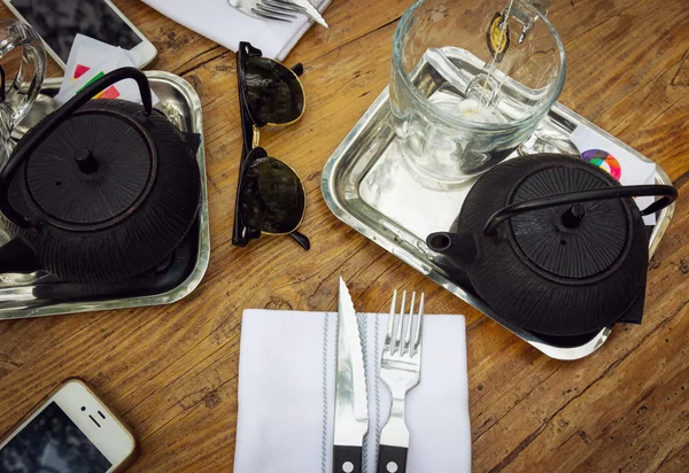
Q1. distance camera the teapot lid @ [91, 170]
A1. 22.0 in

Q2. Am I right that the black cast iron teapot @ [555, 243] is closer to the camera than the white paper card @ [98, 66], or not? Answer yes or no.
A2. Yes

Q3. Need depth of the black sunglasses @ [257, 168] from the camera.
A3. 25.5 in

Q4. Range to the silver metal tray @ [428, 209]?
A4. 26.3 in

